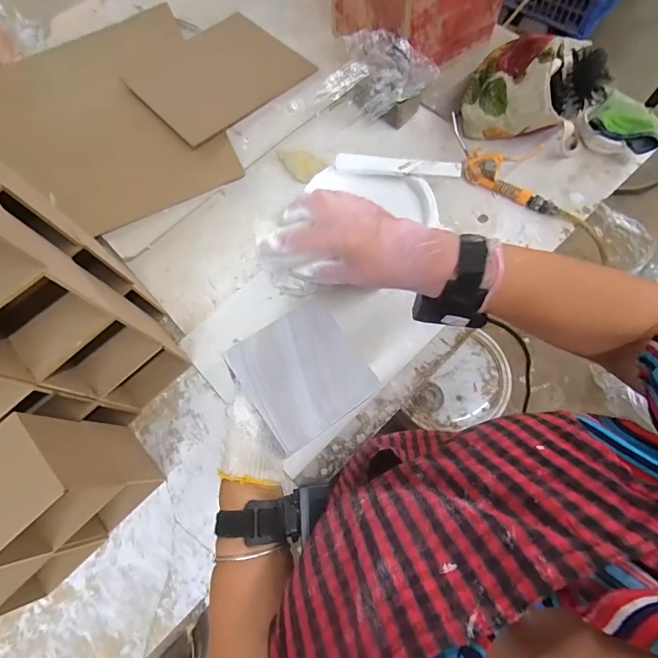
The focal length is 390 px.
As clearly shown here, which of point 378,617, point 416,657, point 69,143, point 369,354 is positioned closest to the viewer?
point 416,657

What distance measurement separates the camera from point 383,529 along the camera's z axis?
0.829 feet

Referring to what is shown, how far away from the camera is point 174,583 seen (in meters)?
0.548

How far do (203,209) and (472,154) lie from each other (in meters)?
0.520

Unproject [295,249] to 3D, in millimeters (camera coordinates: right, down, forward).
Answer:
(-28, -67, 329)

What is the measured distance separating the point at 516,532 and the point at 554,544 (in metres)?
0.018

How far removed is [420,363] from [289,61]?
76.1 cm

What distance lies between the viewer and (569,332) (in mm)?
330

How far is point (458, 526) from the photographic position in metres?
0.226

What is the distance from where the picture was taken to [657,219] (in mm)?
1393

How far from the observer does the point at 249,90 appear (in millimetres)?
870

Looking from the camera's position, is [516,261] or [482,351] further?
[482,351]

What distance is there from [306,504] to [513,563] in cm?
21.5

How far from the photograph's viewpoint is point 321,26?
2.926 feet

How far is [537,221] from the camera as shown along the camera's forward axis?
68.5cm

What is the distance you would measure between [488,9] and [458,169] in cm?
42.2

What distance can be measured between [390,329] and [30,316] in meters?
0.480

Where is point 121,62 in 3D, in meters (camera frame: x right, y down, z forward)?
(-0.470, -0.603, 0.877)

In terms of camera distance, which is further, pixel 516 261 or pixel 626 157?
pixel 626 157

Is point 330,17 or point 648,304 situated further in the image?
point 330,17

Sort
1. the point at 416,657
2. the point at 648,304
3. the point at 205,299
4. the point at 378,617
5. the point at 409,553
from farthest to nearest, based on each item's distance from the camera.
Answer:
the point at 205,299 > the point at 648,304 > the point at 409,553 > the point at 378,617 > the point at 416,657

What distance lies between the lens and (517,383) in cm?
123.3

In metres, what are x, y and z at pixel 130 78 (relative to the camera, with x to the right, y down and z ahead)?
(-0.445, -0.560, 0.867)
